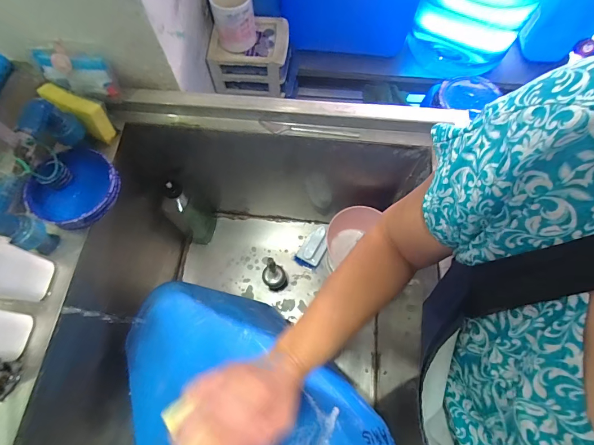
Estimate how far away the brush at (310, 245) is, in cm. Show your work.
Edge pixels: (324, 226), (300, 265)
True size across the line of sight ≈ 11.7 cm
Size in the image = √((324 − 300)² + (265 − 226)²) = 46 px
Focal length ≈ 320 px
Depth = focal length × true size / size in the image = 320 × 11.7 / 46 = 81.4 cm
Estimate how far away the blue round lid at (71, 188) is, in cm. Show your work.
Edge pixels: (23, 188), (120, 188)
True size across the line of sight ≈ 14.6 cm
Size in the image = 120 − 23 = 97 px
Depth = focal length × true size / size in the image = 320 × 14.6 / 97 = 48.2 cm
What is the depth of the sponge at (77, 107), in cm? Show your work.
Edge pixels: (44, 83), (115, 136)
True size across the line of sight ≈ 13.7 cm
Size in the image = √((115 − 44)² + (136 − 83)²) = 89 px
Depth = focal length × true size / size in the image = 320 × 13.7 / 89 = 49.3 cm
